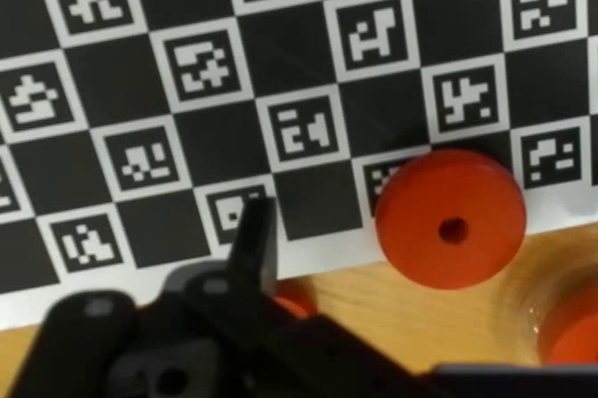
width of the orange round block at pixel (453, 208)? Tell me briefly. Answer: Probably around 36 mm.
